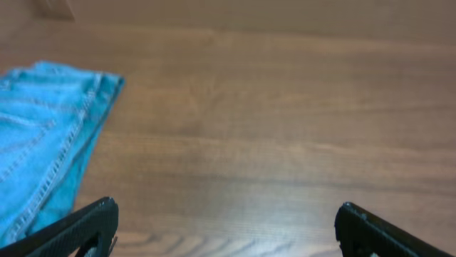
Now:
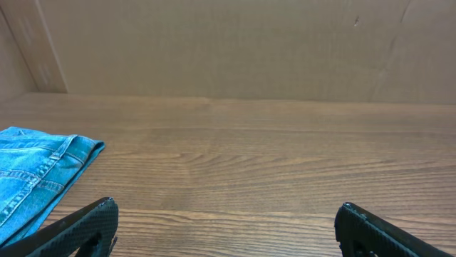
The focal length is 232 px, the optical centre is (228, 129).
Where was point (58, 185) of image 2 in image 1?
[99, 116]
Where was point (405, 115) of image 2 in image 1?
[399, 54]
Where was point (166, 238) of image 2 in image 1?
[185, 156]
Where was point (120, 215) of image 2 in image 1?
[149, 139]
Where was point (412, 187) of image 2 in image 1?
[377, 124]
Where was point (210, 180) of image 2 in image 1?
[216, 113]
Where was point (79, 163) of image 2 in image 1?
[109, 98]
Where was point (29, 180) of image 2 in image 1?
[78, 112]
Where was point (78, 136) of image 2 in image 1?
[104, 74]
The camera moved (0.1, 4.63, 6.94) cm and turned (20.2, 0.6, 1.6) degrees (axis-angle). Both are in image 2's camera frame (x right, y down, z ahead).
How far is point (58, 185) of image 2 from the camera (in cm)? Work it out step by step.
Same point in image 1: (99, 116)
Lens distortion: small
Corrected for the turn = (99, 116) rotated by (-20.2, -0.6, -1.6) degrees = (90, 204)
Shift in x = 90 - 58 = 32 px
Pixels from centre = 90 - 228 = -138 px
Depth = (focal length × move right - pixels from centre × move ahead) / shift = (232 × 0.1 - (-138) × 6.94) / 32 = (23.2 - (-957.72)) / 32 = 980.92 / 32 = 30.7 cm
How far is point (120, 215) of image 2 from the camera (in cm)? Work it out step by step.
Same point in image 1: (149, 139)
Lens distortion: small
Corrected for the turn = (149, 139) rotated by (-20.2, -0.6, -1.6) degrees = (141, 229)
Shift in x = 141 - 120 = 21 px
Pixels from centre = 141 - 228 = -87 px
Depth = (focal length × move right - pixels from centre × move ahead) / shift = (232 × 0.1 - (-87) × 6.94) / 21 = (23.2 - (-603.78)) / 21 = 626.98 / 21 = 29.9 cm
